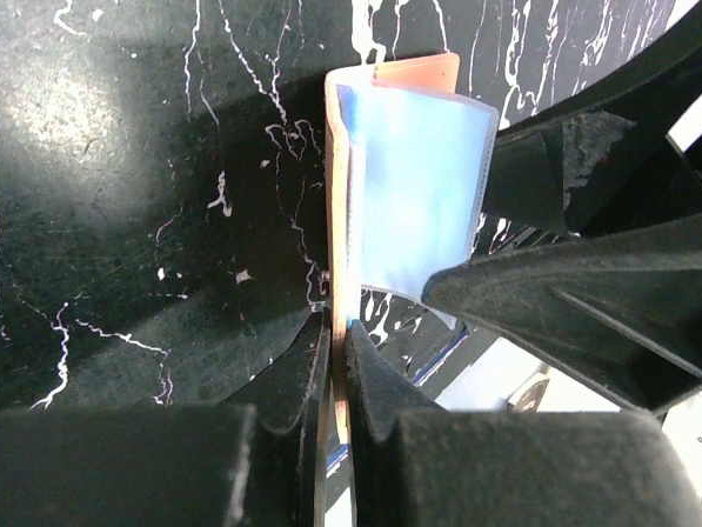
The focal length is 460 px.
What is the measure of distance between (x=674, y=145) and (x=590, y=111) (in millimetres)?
36

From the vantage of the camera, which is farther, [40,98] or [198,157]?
[198,157]

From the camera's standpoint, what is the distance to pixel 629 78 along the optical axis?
15.8cm

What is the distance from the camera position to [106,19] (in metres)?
0.105

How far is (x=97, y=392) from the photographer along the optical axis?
0.468ft

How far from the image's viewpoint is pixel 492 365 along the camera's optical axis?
527 mm

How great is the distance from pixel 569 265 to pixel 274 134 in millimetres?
101

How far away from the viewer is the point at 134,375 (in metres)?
0.151

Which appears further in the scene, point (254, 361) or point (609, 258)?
point (254, 361)

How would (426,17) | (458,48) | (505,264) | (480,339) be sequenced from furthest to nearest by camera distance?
(480,339)
(458,48)
(426,17)
(505,264)

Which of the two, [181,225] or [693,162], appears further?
[693,162]

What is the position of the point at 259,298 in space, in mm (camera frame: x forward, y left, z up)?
(183, 36, -14)

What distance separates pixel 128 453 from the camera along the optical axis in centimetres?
3.2

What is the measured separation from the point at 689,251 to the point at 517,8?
7.75 inches

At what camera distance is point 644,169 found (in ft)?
0.567

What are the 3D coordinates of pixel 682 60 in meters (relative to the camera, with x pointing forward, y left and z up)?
(0.147, -0.105, 0.064)

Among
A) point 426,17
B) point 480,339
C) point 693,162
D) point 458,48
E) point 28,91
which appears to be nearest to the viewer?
point 28,91

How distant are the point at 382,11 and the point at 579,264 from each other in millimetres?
118

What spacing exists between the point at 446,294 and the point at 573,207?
0.280ft

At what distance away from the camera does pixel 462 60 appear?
0.228 m

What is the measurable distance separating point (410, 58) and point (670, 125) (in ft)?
0.332

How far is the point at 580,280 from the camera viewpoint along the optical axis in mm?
129

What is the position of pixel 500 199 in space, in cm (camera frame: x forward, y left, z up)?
(18.6, -6.0, 2.6)
